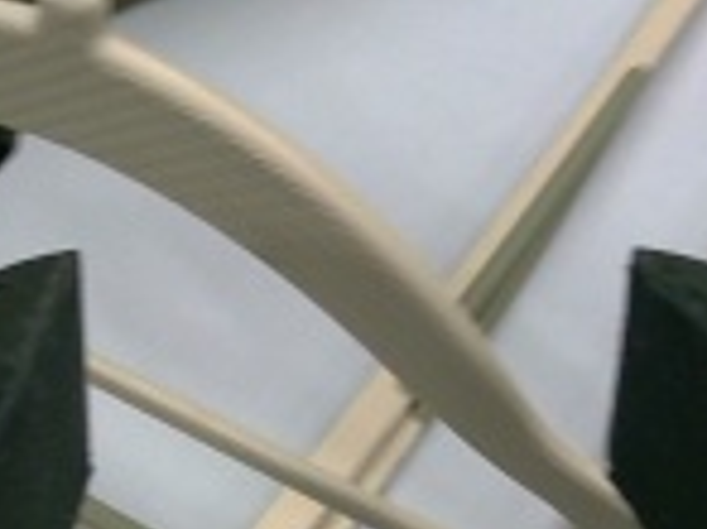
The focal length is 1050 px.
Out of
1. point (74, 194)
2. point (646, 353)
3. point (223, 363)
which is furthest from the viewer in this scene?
point (74, 194)

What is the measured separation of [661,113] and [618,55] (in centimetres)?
2.6

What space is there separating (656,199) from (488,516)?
121 millimetres

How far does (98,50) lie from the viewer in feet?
0.39

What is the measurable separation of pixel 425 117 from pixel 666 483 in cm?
25.2

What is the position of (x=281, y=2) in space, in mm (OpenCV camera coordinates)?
(-28, -98, 389)

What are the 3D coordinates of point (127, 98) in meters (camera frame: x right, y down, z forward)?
(-0.026, -0.019, 0.119)

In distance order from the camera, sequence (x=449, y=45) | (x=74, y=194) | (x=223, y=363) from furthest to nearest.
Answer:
(x=449, y=45) > (x=74, y=194) > (x=223, y=363)

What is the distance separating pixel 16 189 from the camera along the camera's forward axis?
318mm

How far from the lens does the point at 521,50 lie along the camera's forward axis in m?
0.37

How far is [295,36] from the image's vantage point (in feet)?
1.23

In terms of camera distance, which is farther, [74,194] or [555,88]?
[555,88]

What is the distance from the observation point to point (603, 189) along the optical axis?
31.8cm

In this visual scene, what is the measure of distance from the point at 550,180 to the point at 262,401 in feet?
0.36

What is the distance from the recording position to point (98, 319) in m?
0.28

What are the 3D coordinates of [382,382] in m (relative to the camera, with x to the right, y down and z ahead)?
(0.006, 0.029, 0.257)

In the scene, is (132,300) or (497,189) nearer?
(132,300)

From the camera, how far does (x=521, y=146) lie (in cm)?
33.1

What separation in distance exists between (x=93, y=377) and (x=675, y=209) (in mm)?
172

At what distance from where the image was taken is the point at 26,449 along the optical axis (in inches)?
3.24

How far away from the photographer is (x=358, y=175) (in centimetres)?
32.3

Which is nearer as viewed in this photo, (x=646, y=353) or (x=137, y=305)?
(x=646, y=353)

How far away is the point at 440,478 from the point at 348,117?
0.14 metres
